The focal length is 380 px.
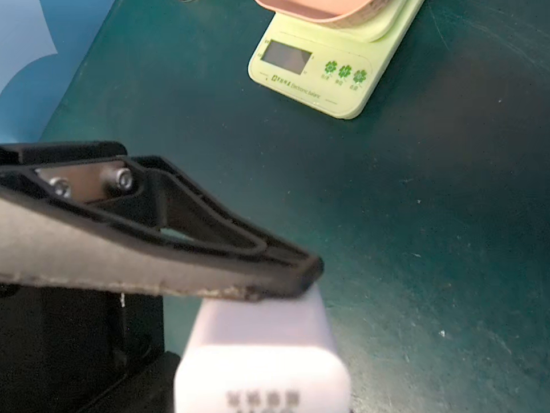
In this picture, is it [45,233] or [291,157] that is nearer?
[45,233]

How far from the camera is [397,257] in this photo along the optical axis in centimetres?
28.5

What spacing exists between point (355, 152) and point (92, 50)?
20.12 inches

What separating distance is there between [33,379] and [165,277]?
0.061 metres

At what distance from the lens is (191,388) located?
64 mm

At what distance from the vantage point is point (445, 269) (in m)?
0.267

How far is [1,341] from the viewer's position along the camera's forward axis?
0.098 metres

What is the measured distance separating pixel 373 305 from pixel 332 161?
0.115m

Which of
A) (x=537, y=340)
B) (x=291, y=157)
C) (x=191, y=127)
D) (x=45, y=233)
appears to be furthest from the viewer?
(x=191, y=127)

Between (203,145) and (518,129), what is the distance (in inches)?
11.28

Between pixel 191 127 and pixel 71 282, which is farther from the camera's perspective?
pixel 191 127

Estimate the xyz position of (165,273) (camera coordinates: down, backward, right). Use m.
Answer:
(0.013, -0.082, -0.024)

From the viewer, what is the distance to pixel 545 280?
239 mm

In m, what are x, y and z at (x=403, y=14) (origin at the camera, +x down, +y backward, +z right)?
(-0.141, -0.308, 0.100)

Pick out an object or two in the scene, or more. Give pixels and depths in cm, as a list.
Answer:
- electronic scale (320, 74): 33.7 cm
- white charger block (262, 389): 6.5 cm

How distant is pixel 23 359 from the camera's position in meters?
0.104

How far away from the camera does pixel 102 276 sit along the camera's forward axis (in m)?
0.083

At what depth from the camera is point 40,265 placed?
84 mm
